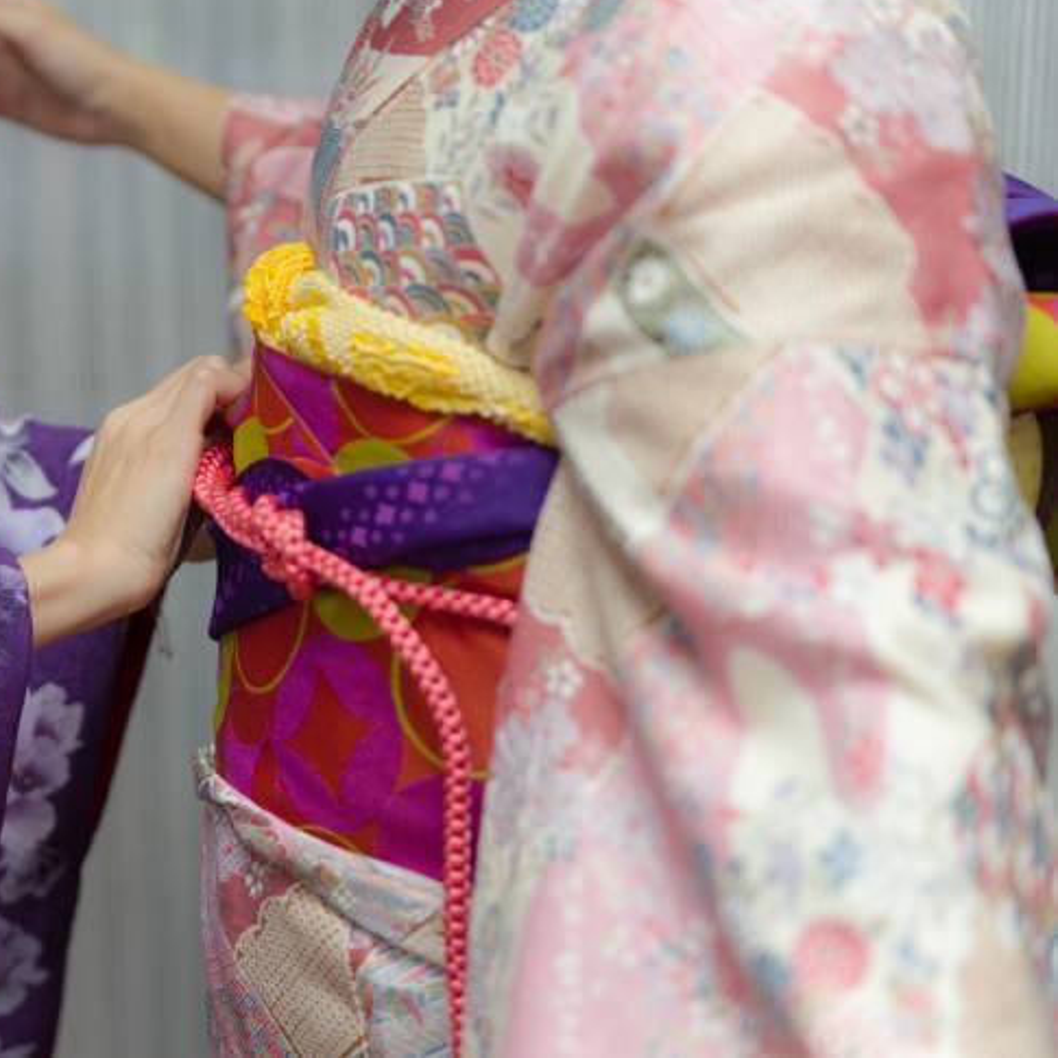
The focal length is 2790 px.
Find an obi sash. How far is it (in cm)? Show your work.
Pixel: (321, 646)
Edge pixels: (339, 843), (387, 398)
Size in the image = √((387 − 339)² + (843 − 398)²) = 448 px
Actual size ≈ 26.5 cm
Depth = focal length × actual size ÷ size in the image = 2790 × 26.5 ÷ 448 = 165.0 cm
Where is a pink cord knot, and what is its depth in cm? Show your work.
Pixel: (286, 548)
Edge pixels: (269, 496), (304, 600)
Size in the image = √((304 − 269)² + (600 − 496)²) = 110 px
Actual size ≈ 6.6 cm
Depth = focal length × actual size ÷ size in the image = 2790 × 6.6 ÷ 110 = 167.4 cm
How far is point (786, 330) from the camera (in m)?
1.446
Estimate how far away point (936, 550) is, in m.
1.422
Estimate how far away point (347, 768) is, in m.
1.657
